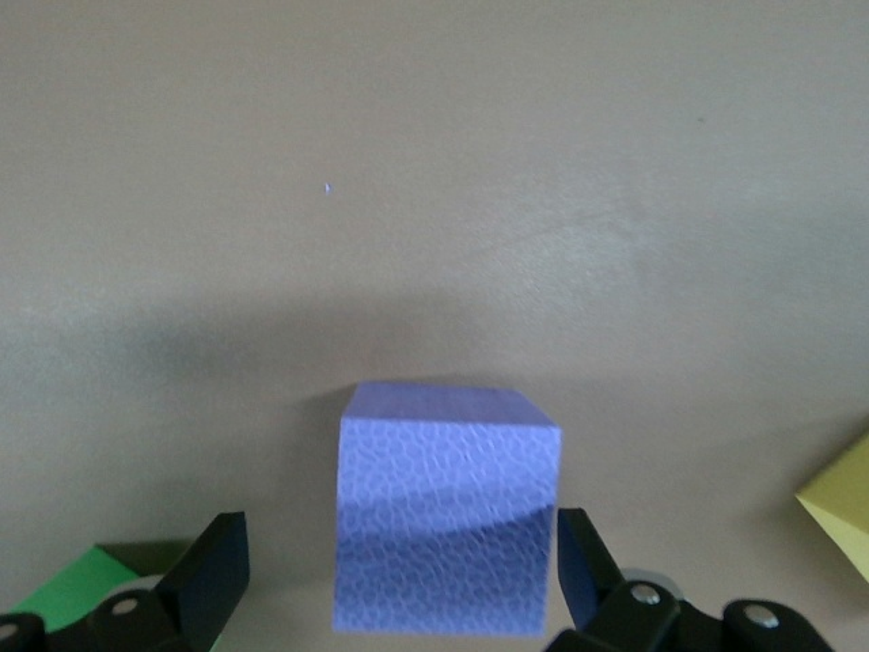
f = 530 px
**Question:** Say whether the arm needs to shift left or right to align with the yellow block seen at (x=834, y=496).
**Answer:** Right.

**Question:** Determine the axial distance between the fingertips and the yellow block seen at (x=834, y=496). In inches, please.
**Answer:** 1.3 inches.

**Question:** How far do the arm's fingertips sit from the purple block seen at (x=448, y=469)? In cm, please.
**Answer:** 3.3 centimeters.

